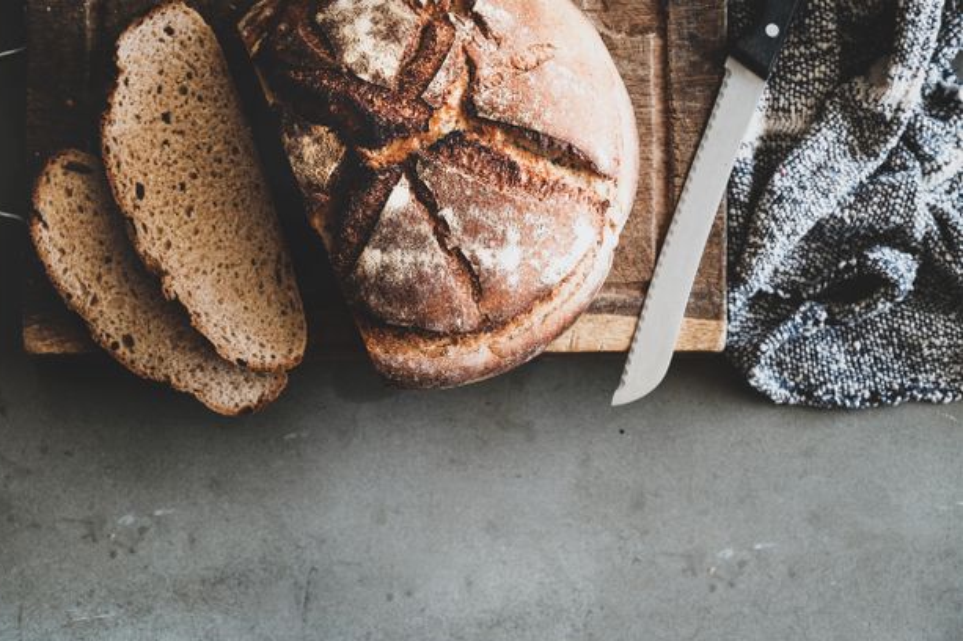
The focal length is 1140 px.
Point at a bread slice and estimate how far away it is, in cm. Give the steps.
Location: (128, 293)
Edges: (36, 183), (231, 412)
Span in pixels = √((231 - 36)² + (412 - 183)²) = 301 px
True span ≈ 16.3 cm
Depth = focal length · true span / span in pixels = 1140 · 16.3 / 301 = 61.7 cm
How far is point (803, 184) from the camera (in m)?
0.639
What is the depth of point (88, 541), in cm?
66.0
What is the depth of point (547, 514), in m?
0.675
